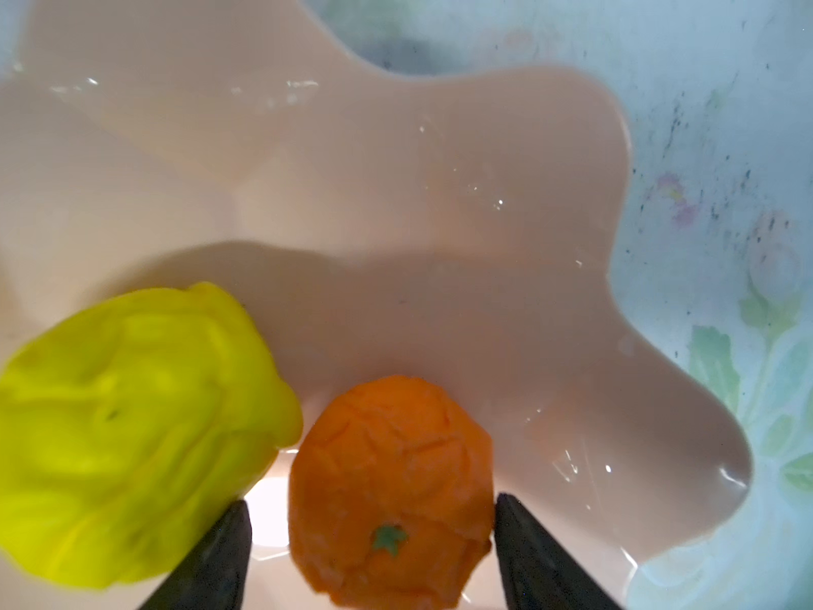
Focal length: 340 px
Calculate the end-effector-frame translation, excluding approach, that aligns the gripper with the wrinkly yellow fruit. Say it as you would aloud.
five centimetres left, then four centimetres up
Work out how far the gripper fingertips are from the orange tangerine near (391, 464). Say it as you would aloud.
two centimetres
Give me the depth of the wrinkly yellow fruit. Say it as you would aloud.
seven centimetres
